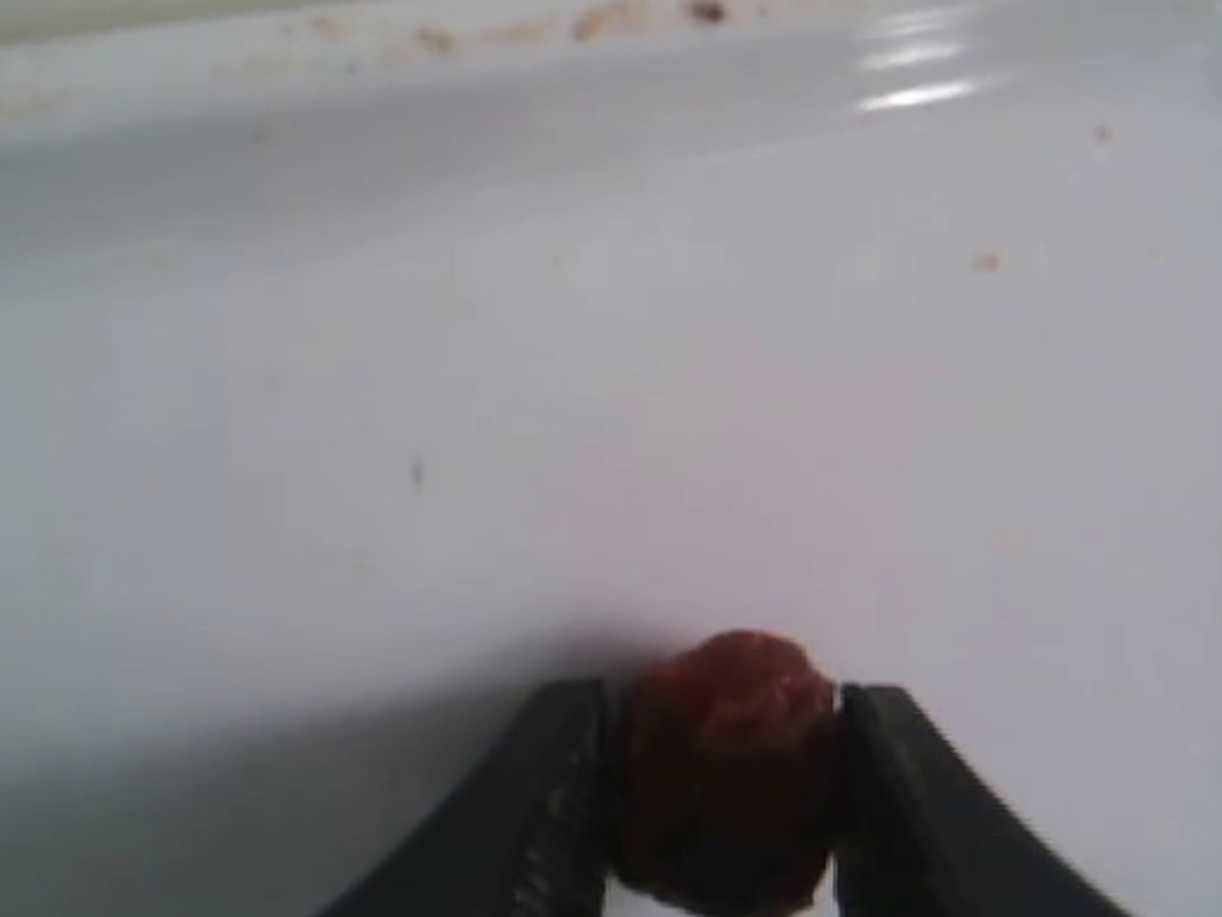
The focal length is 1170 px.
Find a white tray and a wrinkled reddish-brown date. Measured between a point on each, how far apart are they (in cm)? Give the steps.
White tray: at (965, 314), depth ~ 12.4 cm
Wrinkled reddish-brown date: at (726, 727), depth ~ 11.0 cm
Difference across the image ~ 4.8 cm
Depth difference = 12.4 - 11.0 = 1.4 cm
Total distance = sqrt(difference across the image**2 + depth difference**2) = sqrt(4.8**2 + 1.4**2) = 5.0 cm
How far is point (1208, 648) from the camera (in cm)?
14.8
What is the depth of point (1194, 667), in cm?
14.8
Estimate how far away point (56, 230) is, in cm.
9.7
